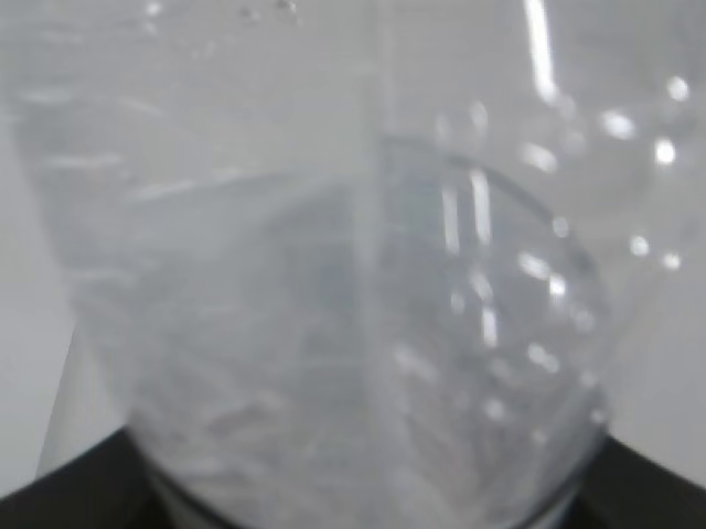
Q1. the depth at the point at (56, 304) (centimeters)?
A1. Roughly 46.4 cm

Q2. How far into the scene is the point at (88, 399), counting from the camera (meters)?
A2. Roughly 0.466 m

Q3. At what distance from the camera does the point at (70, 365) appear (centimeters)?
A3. Roughly 48.2 cm

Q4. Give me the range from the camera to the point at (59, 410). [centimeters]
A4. Roughly 46.4 cm

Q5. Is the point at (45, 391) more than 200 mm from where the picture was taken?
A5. Yes

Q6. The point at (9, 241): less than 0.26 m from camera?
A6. No

